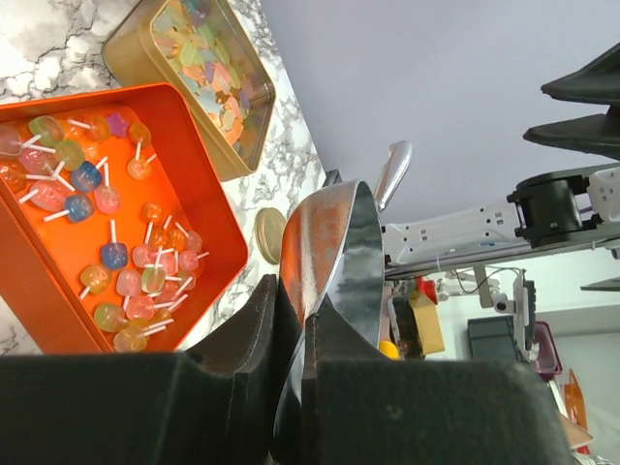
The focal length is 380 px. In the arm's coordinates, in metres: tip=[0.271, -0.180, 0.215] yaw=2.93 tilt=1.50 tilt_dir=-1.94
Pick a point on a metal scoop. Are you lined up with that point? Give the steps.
Metal scoop: at (334, 247)
Going straight down, the gripper lands at: (1, 342)
Gap right in the image ≈ -0.022 m, after correcting for the viewing angle (in raw pixels, the point is right of the landing spot)
Gap up in the image ≈ -0.001 m
Image right, in the arm's axes = (cos(yaw), sin(yaw)) = (cos(2.93), sin(2.93)) = (-0.978, 0.210)
Image up, in the arm's axes = (-sin(yaw), cos(yaw)) = (-0.210, -0.978)
Move = gap right * image right + gap up * image up = -0.022 * (-0.978, 0.210) + (-0.001) * (-0.210, -0.978) = (0.022, -0.004) m
Target = tip + move = (0.271, -0.180) + (0.022, -0.004) = (0.293, -0.184) m
Distance to move = sqrt(0.022^2 + (-0.004)^2) = 0.022 m
Lined up (within 0.02 m)? 0.022 >= 0.02, so no
